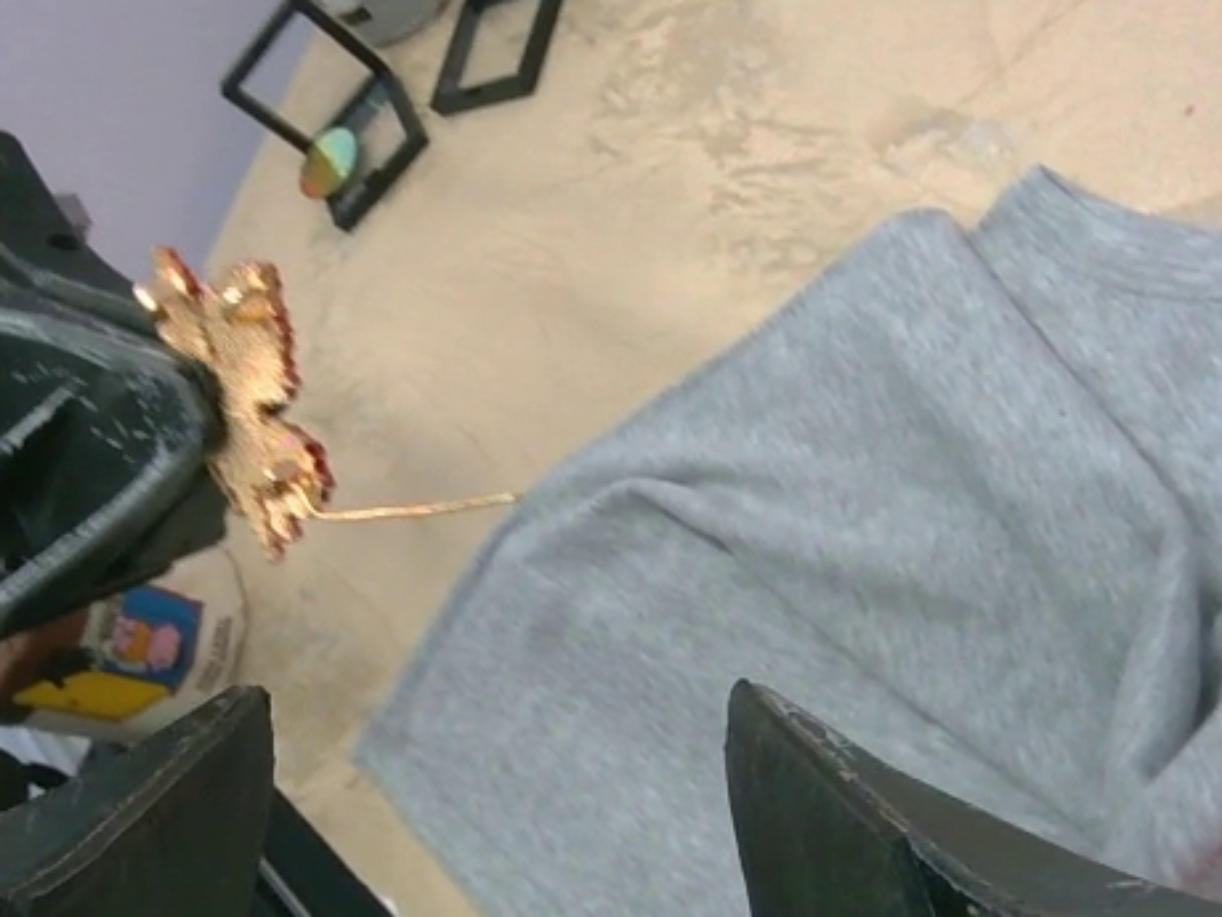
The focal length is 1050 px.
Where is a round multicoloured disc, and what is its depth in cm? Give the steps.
Pixel: (333, 155)
Opposite edges: (302, 190), (354, 138)
Apparent size = √((354 − 302)² + (190 − 138)²) = 74 px
Real size ≈ 4.2 cm
Depth = focal length × real size / apparent size = 1050 × 4.2 / 74 = 59.6 cm
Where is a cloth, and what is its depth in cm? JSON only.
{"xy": [1000, 501], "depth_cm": 28.9}
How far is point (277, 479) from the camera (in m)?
0.14
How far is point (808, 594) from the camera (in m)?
0.32
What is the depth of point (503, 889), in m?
0.39
